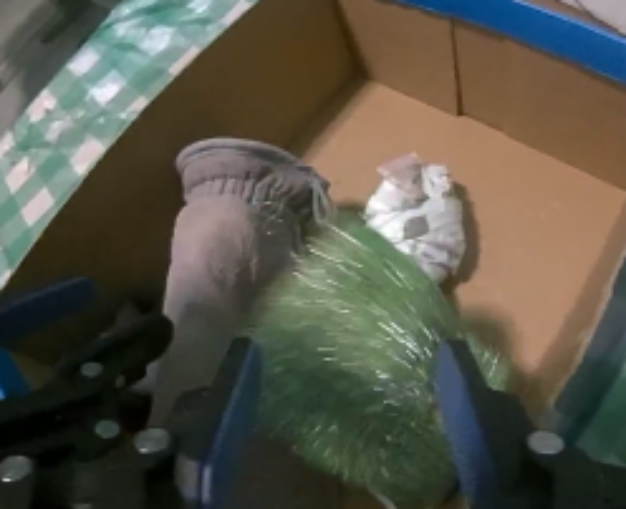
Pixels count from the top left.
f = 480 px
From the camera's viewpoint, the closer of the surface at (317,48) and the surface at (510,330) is the surface at (510,330).
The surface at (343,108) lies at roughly 0.334 m from the camera.
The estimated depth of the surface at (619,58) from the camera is 0.168 m.
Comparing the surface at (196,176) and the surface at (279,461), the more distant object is the surface at (196,176).
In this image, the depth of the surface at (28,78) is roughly 1.170 m.
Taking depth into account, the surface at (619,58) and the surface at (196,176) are 0.216 m apart.
